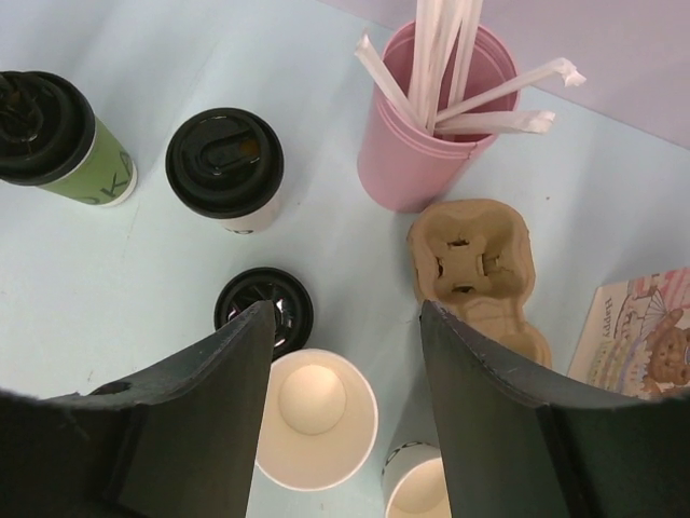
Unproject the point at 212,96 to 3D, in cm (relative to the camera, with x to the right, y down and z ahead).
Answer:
(-14.2, -17.4, 45.9)

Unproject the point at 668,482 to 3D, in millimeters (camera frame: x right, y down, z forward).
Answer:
(30, 21, 38)

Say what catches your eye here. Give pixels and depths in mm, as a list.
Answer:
- cardboard cup carrier (474, 259): 408 mm

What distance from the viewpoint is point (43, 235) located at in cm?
41.2

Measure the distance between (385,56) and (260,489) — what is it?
381mm

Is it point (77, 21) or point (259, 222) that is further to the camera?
point (77, 21)

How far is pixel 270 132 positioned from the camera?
1.076 ft

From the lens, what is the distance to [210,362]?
3.55 inches

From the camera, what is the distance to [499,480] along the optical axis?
0.073m

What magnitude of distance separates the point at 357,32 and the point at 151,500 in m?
0.520

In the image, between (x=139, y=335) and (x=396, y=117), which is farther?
(x=139, y=335)

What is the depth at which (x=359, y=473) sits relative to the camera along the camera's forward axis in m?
0.390

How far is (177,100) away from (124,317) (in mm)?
234

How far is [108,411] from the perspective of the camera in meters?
0.049

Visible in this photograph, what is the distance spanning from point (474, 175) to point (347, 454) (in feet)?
1.040

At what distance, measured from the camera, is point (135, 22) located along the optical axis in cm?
47.0

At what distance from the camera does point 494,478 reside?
0.075 metres

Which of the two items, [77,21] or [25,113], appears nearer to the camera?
[25,113]
